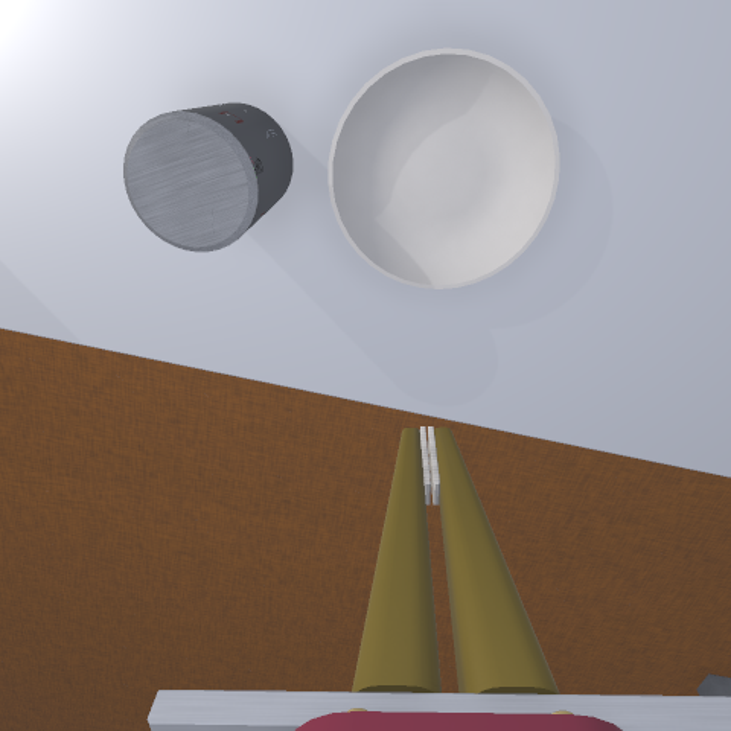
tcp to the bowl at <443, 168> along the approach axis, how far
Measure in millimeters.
Roughly 252 mm
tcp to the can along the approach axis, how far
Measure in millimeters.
Roughly 150 mm
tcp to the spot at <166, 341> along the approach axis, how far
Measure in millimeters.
Roughly 264 mm
